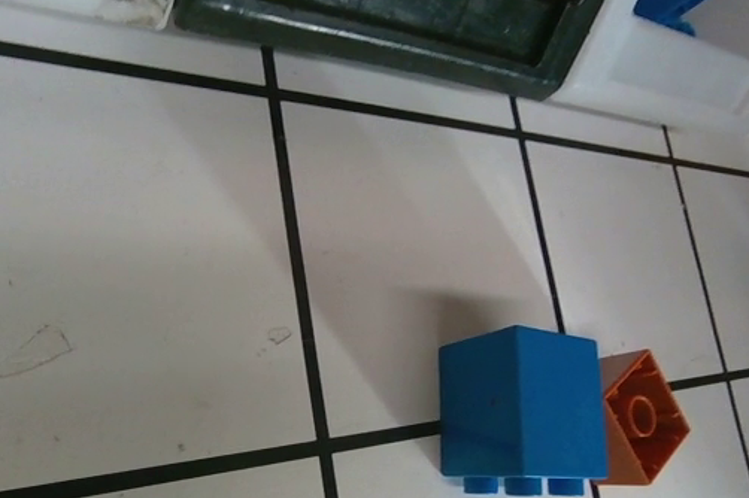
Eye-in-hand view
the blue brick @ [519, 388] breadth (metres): 0.043
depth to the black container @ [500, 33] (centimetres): 16.4
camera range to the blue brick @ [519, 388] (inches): 5.9
